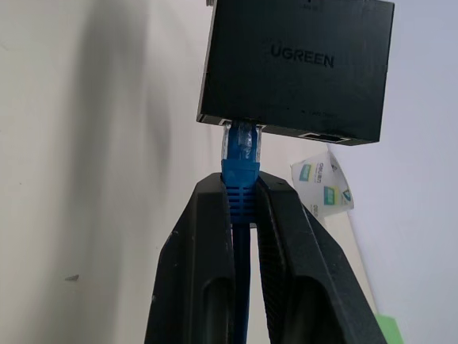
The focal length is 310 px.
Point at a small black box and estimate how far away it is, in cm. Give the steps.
Pixel: (298, 60)
Endpoints: (209, 46), (386, 74)
Span in pixels = √((386 − 209)² + (74 − 46)²) = 179 px
True span ≈ 5.5 cm
Distance = focal length × true span ÷ span in pixels = 310 × 5.5 ÷ 179 = 9.5 cm
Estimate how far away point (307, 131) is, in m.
0.09
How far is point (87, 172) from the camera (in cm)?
16.8
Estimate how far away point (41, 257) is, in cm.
13.2
